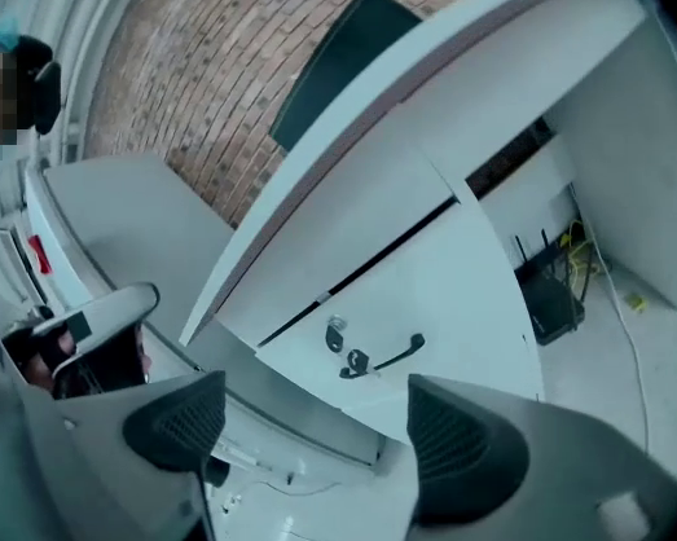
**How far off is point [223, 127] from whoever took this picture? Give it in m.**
0.633 m

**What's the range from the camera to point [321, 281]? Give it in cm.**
20.3 cm

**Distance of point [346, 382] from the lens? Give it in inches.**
10.7 in

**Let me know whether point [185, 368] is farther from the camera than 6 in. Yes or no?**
yes

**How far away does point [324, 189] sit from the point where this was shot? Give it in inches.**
6.4 in

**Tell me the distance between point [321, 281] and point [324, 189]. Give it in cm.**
9.0 cm

